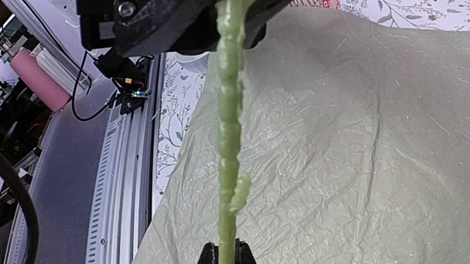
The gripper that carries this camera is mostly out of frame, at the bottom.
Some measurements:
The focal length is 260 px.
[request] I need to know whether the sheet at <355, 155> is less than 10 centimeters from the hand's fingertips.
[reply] nope
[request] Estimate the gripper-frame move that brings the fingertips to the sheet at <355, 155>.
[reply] right 14.5 centimeters, down 6.2 centimeters, forward 16.0 centimeters
